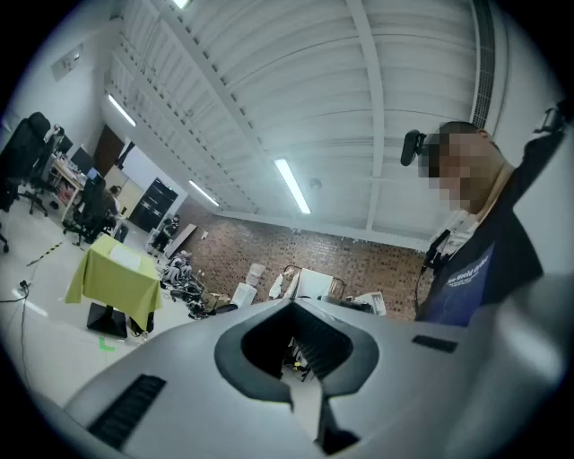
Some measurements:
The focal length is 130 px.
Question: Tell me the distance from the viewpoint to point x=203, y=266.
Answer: 12.8 feet

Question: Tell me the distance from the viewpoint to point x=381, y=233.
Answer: 8.0 feet

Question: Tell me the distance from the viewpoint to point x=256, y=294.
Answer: 9.1 feet

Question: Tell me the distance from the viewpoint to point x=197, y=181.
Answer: 13.1 feet

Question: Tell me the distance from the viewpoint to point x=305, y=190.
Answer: 8.6 feet

